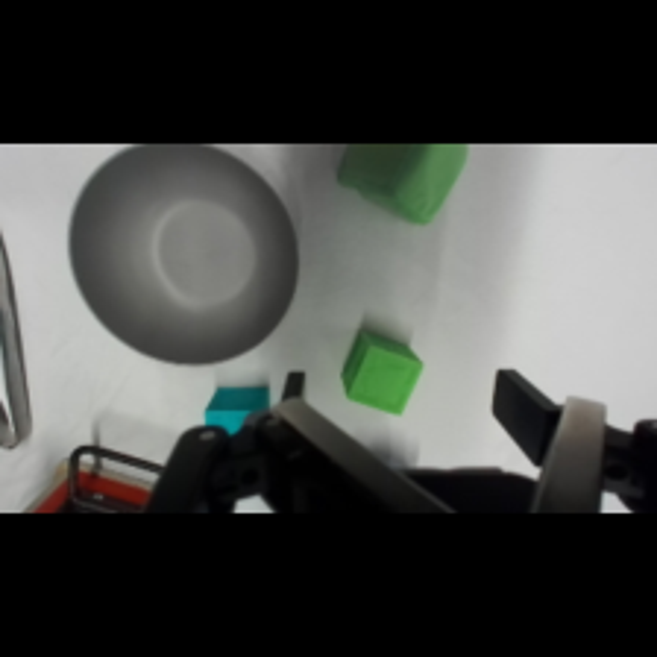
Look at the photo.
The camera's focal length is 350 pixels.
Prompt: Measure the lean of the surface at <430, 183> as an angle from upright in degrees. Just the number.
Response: 55

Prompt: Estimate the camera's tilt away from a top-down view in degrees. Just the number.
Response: 15

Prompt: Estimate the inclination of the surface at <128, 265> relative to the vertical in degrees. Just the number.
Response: 34

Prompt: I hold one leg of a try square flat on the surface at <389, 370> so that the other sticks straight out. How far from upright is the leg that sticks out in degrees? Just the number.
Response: 1

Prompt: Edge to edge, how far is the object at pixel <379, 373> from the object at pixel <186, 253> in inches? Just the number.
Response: 3

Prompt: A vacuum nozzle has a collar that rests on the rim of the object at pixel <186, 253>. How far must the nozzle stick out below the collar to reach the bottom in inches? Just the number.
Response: 2

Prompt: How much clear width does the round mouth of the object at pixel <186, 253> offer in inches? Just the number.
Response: 7

